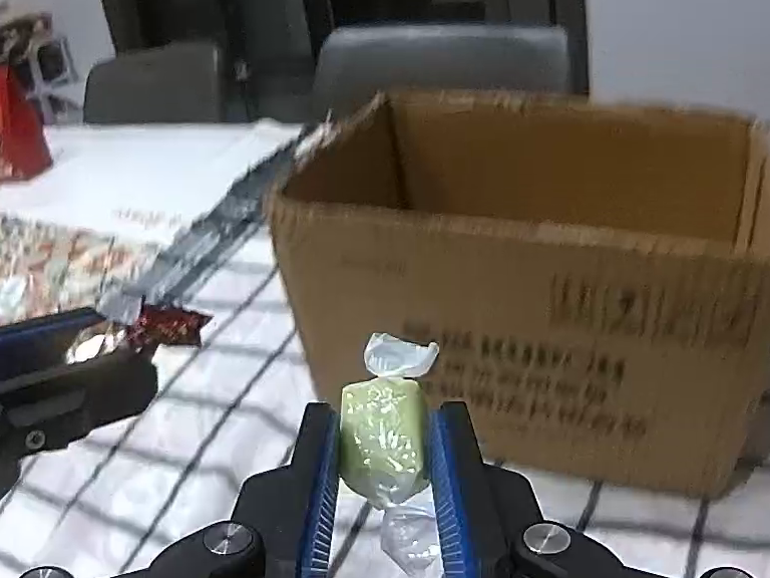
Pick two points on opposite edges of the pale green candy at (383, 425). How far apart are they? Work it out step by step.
True size ≈ 2.8 cm
Edges: (383, 377), (383, 508)
Apparent size = 508 - 377 = 131 px
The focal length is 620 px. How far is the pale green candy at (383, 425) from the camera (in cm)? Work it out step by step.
Depth = focal length × true size / apparent size = 620 × 2.8 / 131 = 13.3 cm
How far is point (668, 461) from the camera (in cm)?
25.9
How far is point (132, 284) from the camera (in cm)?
53.5
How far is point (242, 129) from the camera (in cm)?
84.9
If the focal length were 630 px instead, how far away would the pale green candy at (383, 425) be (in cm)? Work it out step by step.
Depth = focal length × true size / apparent size = 630 × 2.8 / 131 = 13.5 cm
